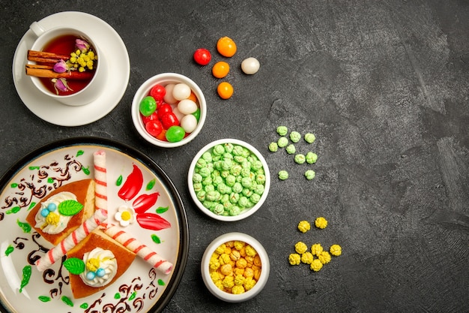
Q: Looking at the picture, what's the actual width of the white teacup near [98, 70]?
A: That'd be about 8.8 centimetres.
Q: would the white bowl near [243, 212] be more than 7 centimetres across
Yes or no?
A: yes
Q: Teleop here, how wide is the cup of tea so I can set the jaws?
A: My estimate is 8.8 centimetres.
